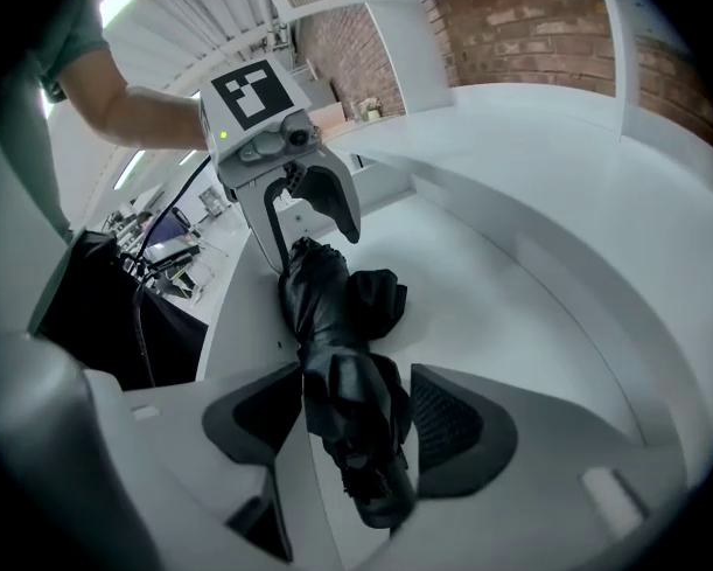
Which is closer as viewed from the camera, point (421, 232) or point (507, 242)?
point (507, 242)

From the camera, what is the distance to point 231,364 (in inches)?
4.31

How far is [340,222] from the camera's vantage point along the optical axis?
19.1 centimetres

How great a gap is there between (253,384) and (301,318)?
9.0cm

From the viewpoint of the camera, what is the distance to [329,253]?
178mm

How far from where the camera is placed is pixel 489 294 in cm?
16.0

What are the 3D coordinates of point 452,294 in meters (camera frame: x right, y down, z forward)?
(0.102, 0.010, 0.178)

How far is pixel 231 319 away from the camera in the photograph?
0.425ft

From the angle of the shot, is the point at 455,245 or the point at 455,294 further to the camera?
the point at 455,245

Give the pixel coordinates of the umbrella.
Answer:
(337, 371)

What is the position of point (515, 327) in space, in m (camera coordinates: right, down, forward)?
(0.146, 0.040, 0.131)

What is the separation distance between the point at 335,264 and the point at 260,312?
0.090 meters

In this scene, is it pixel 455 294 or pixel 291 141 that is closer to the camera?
pixel 291 141

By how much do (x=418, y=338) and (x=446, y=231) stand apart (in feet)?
0.532

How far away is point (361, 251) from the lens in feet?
0.880

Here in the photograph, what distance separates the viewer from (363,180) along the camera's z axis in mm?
310

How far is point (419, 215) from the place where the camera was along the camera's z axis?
0.276 m

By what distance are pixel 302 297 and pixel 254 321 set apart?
55mm
